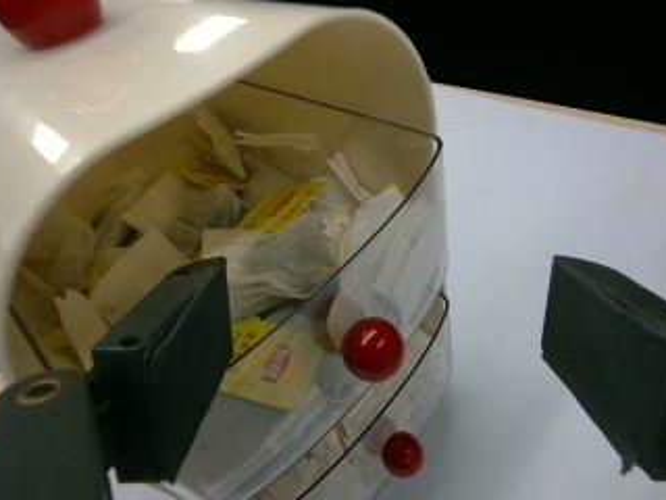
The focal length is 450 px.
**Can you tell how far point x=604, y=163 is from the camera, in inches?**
Roughly 14.0 inches

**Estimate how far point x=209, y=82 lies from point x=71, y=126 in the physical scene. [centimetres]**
Roughly 2.8 centimetres

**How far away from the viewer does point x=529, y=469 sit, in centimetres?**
Roughly 21.7 centimetres

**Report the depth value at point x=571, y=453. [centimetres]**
Roughly 21.8 centimetres

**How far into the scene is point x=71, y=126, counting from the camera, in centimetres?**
Roughly 8.9 centimetres

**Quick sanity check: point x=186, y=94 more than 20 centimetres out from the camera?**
No

